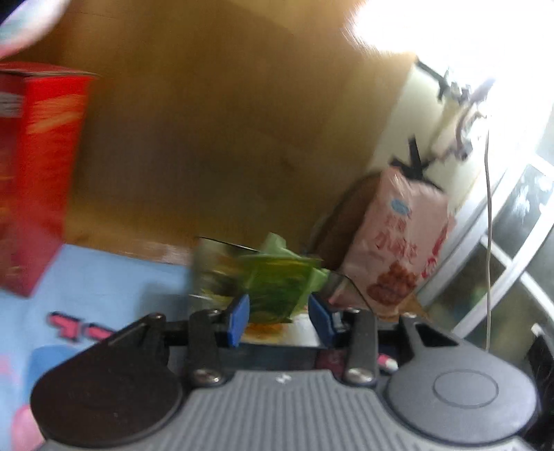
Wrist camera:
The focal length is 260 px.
the spot at pixel (112, 219) depth from viewpoint:
27.3 centimeters
depth gap the spot at pixel (361, 193) vs the spot at pixel (242, 27):
20.0 centimeters
greater camera distance (the spot at pixel (147, 138), the spot at pixel (384, 231)):
The spot at pixel (384, 231)
est. distance the spot at pixel (247, 149) to the spot at pixel (242, 27):
14.4 centimeters
the spot at pixel (247, 149) depth (from camera):
28.6 centimeters
